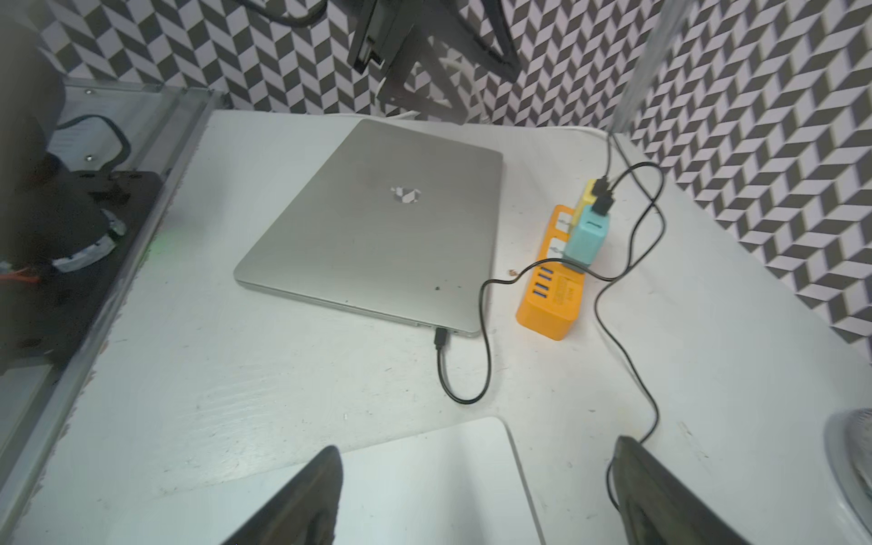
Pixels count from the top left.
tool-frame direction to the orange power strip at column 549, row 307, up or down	Down.
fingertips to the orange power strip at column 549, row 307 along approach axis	17 cm.
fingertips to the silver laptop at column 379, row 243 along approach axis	24 cm.
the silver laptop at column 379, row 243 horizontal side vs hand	Left.
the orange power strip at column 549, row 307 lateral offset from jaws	Right by 8 cm.
